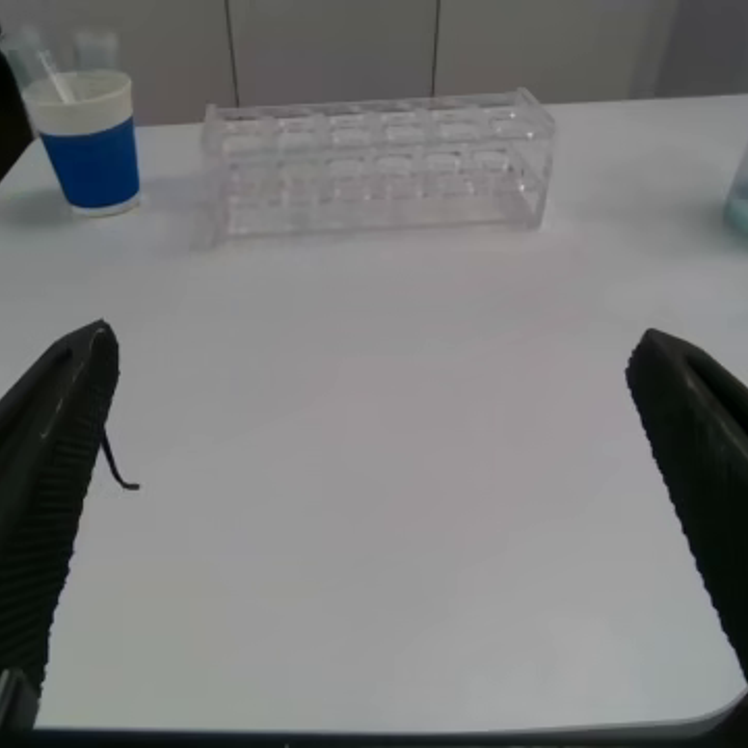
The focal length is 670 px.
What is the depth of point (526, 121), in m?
0.461
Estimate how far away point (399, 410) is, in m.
0.347
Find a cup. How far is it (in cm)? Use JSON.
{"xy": [75, 100], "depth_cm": 49.3}
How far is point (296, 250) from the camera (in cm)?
47.0
